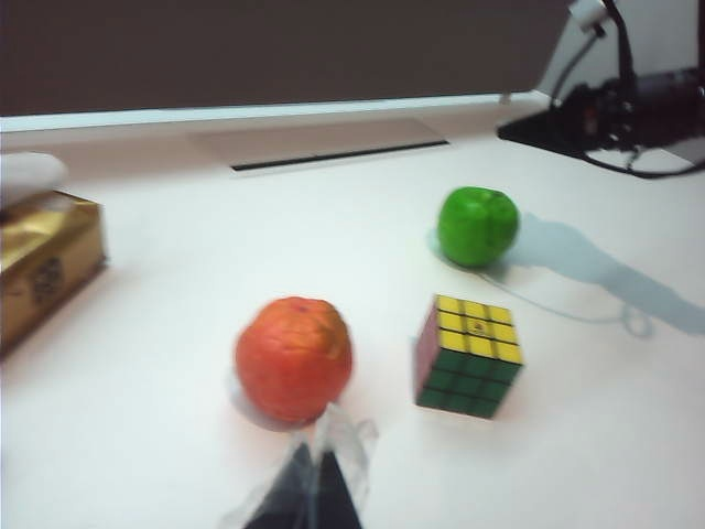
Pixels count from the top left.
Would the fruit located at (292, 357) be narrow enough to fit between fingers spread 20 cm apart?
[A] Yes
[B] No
[A] Yes
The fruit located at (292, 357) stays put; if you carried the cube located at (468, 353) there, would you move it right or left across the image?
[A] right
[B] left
[B] left
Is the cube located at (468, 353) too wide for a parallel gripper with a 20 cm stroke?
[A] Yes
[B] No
[B] No
